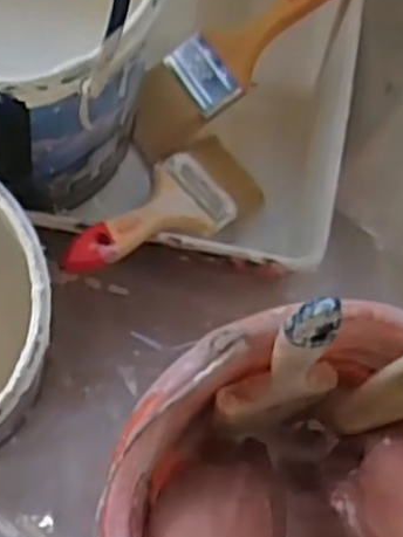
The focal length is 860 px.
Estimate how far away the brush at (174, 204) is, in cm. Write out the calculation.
Edges: (62, 266), (242, 166)
Physical span parallel to the image plane ≈ 14.0 cm
Apparent span = √((242 - 62)² + (266 - 166)²) = 206 px
Distance = focal length × physical span / apparent span = 860 × 14.0 / 206 = 58.4 cm
